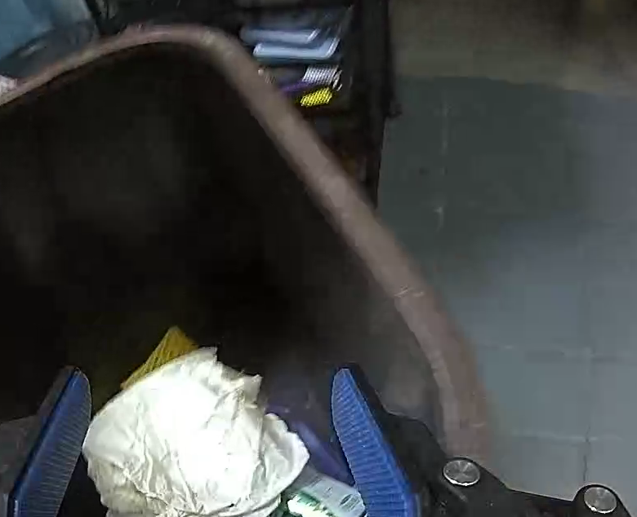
> Verify: the point at (158, 32) has smaller depth from the camera than the point at (380, 492). Write 1 for yes and 0 for no.
0
> Along the viewing direction, how far away is the point at (325, 500)?
0.284 m.
> Tell me the distance from the viewpoint to the point at (205, 213).
0.346 m.
